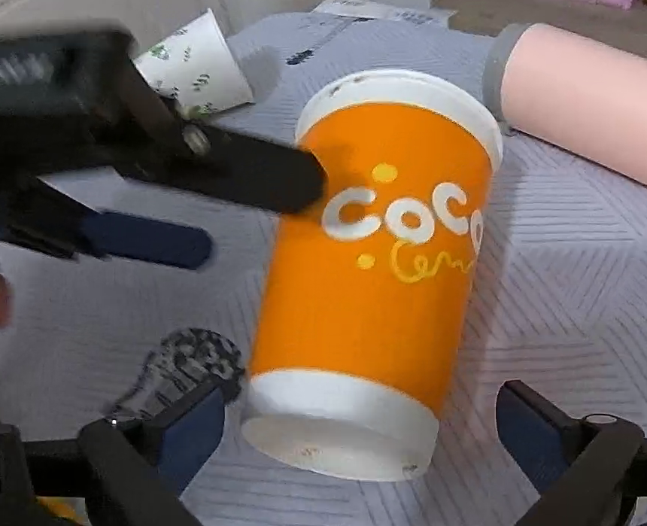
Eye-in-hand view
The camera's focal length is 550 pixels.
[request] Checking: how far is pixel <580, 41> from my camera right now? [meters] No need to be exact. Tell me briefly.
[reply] The distance between the lens and pixel <580, 41> is 0.25 meters.
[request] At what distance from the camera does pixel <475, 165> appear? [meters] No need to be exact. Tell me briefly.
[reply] From the viewpoint of this photo, pixel <475, 165> is 0.18 meters away.
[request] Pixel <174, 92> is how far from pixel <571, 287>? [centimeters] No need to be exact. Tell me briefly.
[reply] The estimated distance from pixel <174, 92> to pixel <571, 287> is 27 centimeters.
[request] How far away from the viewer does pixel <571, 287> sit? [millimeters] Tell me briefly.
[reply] The camera is separated from pixel <571, 287> by 219 millimeters.
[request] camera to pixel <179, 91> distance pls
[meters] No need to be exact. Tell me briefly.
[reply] The camera is separated from pixel <179, 91> by 0.35 meters.
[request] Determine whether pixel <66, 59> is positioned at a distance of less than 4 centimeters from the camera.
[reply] Nope.
